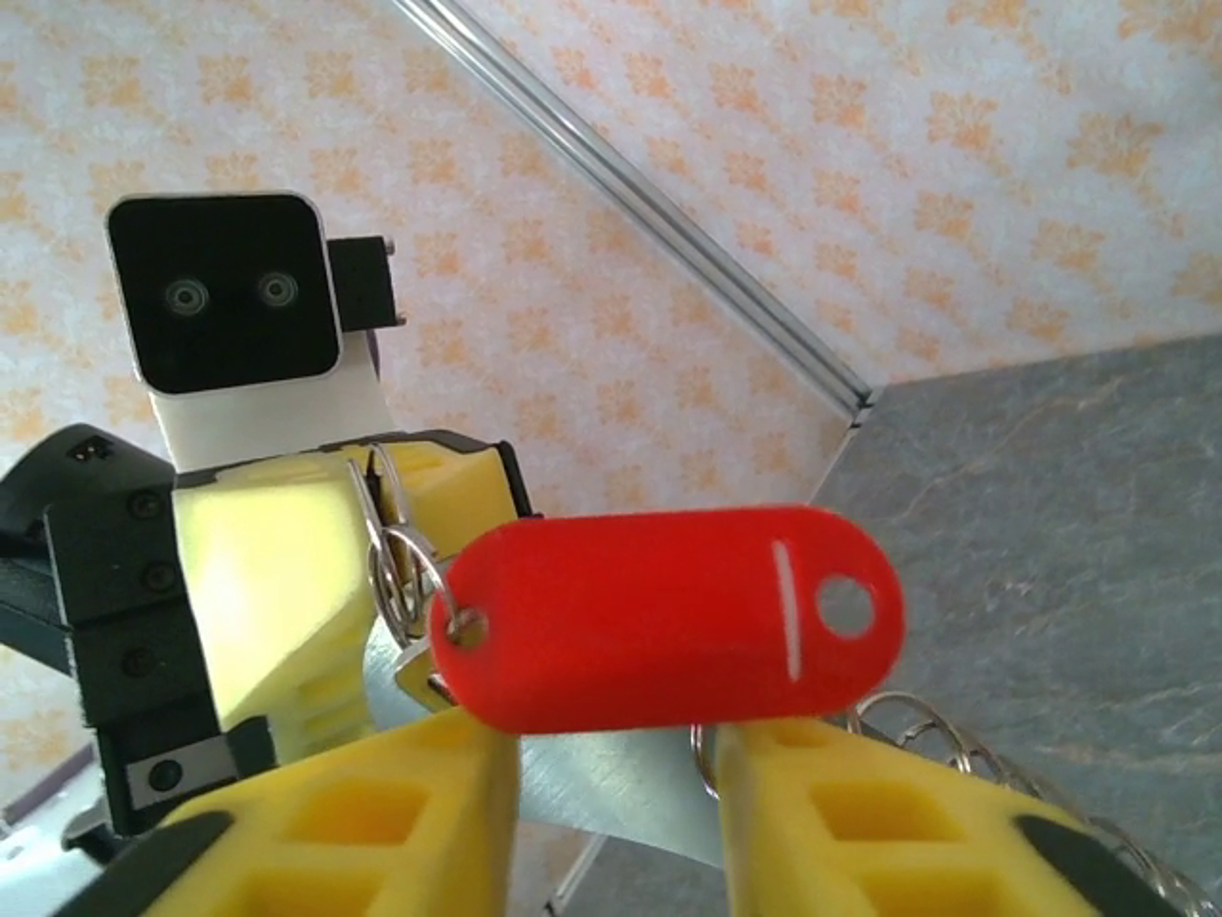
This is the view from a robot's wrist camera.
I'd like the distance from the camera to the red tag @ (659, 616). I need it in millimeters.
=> about 69 mm
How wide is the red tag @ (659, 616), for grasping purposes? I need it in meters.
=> about 0.02 m
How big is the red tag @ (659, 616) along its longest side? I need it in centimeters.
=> about 5 cm
